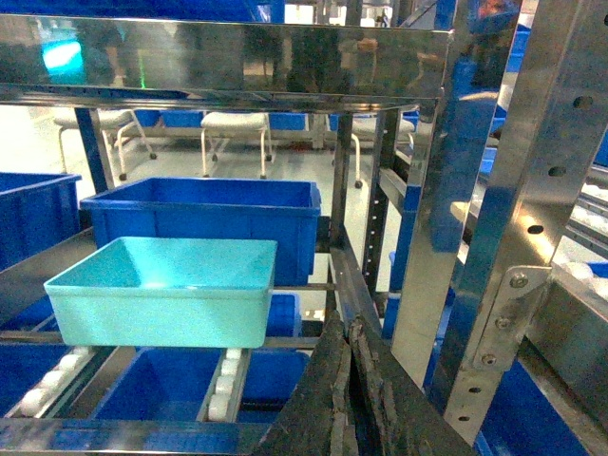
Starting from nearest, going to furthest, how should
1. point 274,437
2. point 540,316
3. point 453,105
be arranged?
point 274,437 < point 453,105 < point 540,316

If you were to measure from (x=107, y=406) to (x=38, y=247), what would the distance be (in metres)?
0.44

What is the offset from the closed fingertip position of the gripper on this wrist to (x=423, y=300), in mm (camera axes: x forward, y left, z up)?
(204, -78, -30)

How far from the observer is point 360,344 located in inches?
3.29

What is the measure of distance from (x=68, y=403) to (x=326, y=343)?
1.939ft

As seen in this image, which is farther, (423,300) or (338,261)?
(338,261)

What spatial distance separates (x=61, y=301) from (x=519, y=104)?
0.61 meters

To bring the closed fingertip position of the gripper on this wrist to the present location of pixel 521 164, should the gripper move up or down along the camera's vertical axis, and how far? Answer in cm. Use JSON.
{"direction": "up", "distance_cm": 7.5}

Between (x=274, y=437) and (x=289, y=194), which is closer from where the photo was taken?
(x=274, y=437)

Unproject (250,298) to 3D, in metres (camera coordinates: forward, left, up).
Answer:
(0.554, 0.092, -0.094)

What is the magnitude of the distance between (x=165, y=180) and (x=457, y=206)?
991 mm

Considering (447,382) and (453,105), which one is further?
(447,382)

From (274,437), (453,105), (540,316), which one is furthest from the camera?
(540,316)

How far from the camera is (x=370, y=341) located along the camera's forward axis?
85 millimetres

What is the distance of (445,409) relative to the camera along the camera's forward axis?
42.4 cm

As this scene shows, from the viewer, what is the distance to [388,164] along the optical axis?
0.99m

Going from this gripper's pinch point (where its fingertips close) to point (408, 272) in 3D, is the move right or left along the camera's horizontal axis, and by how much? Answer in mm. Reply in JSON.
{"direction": "right", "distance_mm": 63}

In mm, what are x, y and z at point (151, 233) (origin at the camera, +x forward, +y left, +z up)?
(790, 337, 2)

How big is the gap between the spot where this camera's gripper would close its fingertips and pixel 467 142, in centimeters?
19.0

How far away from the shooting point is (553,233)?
0.31m

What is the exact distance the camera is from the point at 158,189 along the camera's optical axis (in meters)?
1.10

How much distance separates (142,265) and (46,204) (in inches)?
15.63

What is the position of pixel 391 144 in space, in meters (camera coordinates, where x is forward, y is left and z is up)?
(0.964, -0.195, 0.225)

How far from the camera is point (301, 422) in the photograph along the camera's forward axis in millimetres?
64

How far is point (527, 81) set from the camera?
27.7cm

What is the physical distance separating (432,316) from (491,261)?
72 mm

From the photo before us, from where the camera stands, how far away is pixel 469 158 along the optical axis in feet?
0.83
